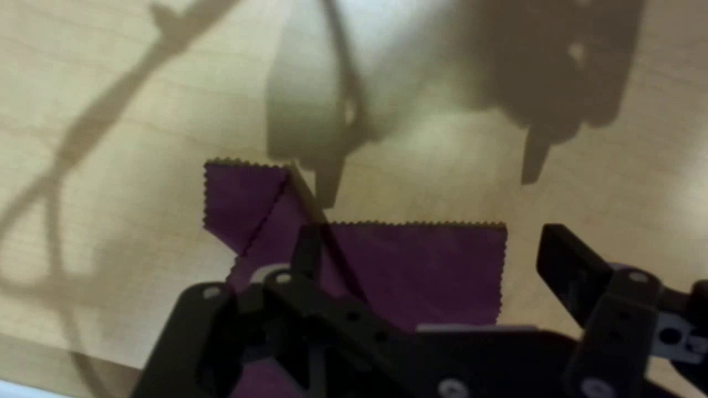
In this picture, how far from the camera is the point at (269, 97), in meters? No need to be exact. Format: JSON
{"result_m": 0.17}
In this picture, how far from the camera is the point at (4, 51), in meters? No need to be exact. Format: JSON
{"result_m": 0.15}
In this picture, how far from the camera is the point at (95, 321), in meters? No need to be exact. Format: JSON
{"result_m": 0.18}
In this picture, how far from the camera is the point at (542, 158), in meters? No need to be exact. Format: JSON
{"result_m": 0.19}
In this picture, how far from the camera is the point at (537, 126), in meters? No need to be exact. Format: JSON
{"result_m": 0.19}
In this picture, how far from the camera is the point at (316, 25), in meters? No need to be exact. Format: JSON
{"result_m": 0.16}
